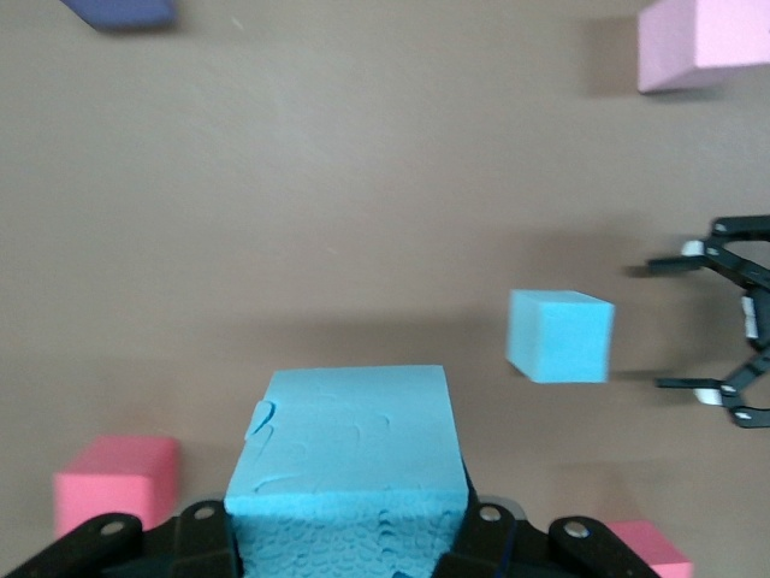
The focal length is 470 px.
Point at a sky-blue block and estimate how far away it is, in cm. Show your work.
Pixel: (349, 487)
Edge pixels: (235, 472), (463, 472)
Apparent span = 463 - 235 = 228 px
Real span ≈ 6.1 cm
Depth = focal length · real span / apparent span = 470 · 6.1 / 228 = 12.6 cm
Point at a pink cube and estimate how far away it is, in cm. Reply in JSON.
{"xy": [124, 472], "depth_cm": 32.8}
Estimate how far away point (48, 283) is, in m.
0.354
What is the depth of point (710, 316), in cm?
42.3
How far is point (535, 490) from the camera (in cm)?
43.6
